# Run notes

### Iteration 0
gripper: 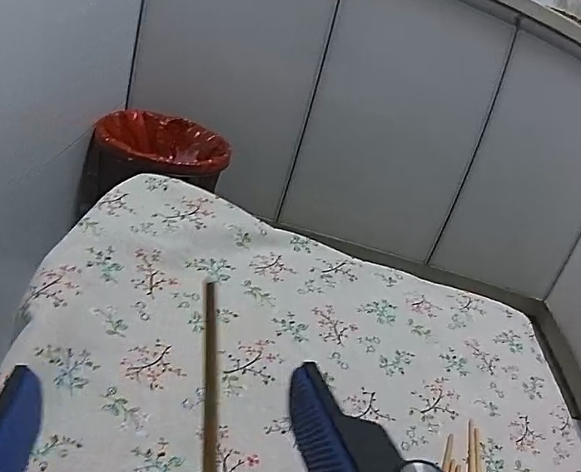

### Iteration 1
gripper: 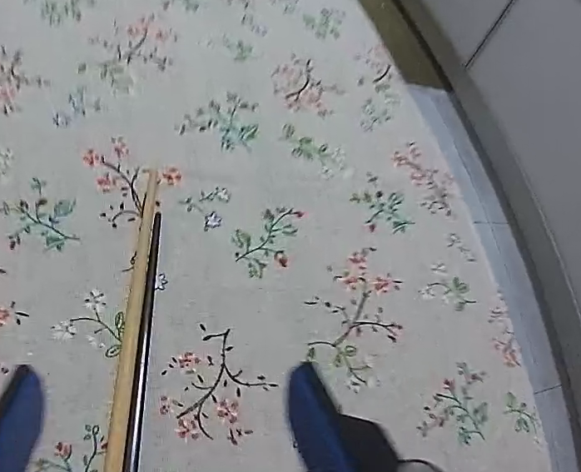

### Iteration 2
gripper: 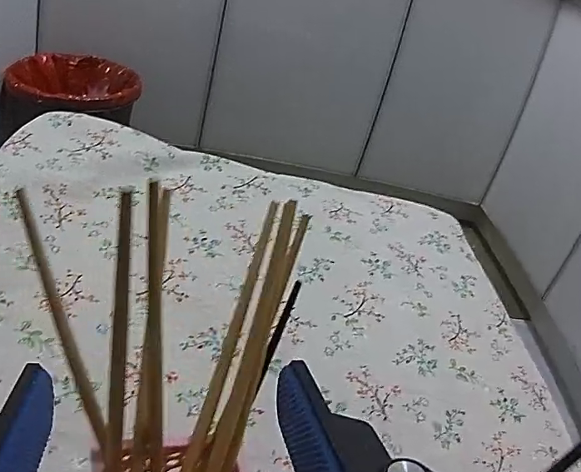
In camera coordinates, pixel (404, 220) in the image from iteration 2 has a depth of 681mm.
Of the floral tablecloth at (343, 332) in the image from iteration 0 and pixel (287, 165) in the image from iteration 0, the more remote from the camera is pixel (287, 165) in the image from iteration 0.
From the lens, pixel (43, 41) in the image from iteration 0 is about 573mm away.
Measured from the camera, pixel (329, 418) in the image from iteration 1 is 96mm away.
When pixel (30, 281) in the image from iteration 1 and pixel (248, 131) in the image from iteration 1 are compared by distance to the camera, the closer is pixel (30, 281) in the image from iteration 1.
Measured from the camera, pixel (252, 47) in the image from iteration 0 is 1021mm away.
